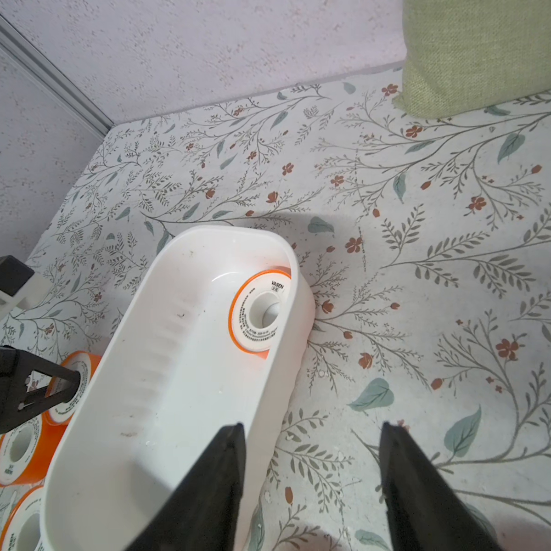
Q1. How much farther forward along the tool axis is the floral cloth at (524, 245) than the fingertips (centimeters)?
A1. Roughly 15.5 centimeters ahead of the tips.

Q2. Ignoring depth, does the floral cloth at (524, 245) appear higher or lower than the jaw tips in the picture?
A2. The floral cloth at (524, 245) is higher in the picture.

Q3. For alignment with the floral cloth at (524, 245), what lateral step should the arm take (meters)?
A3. 0.160 meters to the right, approximately.

